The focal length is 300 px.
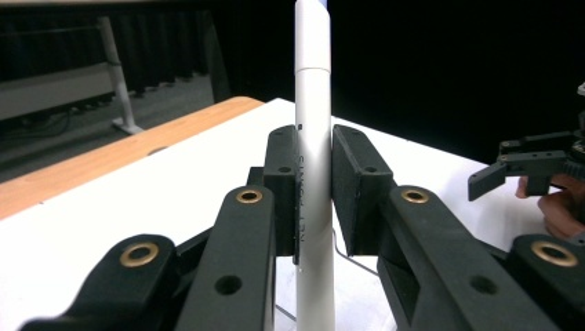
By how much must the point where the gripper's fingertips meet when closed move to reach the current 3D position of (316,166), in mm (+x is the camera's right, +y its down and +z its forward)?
(-2, -2, -14)

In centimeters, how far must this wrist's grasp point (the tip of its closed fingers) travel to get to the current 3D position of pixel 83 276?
24.1

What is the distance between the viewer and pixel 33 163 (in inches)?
56.79

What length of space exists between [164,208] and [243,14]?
3.463 ft

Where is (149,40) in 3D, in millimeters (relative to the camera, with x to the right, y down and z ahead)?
(-1038, -909, 2160)

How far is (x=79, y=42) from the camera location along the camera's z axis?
1676mm

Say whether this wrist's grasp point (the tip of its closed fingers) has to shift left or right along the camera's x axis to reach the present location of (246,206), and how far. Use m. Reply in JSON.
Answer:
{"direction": "left", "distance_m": 0.021}

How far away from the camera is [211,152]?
410mm

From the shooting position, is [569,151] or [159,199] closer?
[569,151]

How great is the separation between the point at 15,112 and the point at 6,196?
1397 mm

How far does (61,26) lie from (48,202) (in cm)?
179.4

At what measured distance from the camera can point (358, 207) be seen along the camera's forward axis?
0.08 metres

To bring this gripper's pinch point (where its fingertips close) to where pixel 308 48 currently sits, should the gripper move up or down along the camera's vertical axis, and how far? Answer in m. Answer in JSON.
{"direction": "up", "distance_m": 0.041}

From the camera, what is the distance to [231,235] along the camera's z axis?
0.200 ft

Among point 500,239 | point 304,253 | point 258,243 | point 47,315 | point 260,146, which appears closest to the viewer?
point 258,243

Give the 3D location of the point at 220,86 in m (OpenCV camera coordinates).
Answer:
(-0.353, -0.387, 1.454)

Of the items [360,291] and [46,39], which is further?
[46,39]

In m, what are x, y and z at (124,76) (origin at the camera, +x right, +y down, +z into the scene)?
(-1.201, -0.639, 2.130)

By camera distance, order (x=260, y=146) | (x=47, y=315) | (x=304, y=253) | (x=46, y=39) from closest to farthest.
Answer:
(x=304, y=253), (x=47, y=315), (x=260, y=146), (x=46, y=39)

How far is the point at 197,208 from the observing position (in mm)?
317

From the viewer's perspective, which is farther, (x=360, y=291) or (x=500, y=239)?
(x=500, y=239)

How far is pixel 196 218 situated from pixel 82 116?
6.714ft

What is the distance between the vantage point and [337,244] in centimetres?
28.9

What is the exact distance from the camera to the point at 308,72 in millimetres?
99

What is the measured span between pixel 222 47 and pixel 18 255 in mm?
1252

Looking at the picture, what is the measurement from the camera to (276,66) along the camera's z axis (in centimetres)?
112.7

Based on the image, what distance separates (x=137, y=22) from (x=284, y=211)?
2.46 m
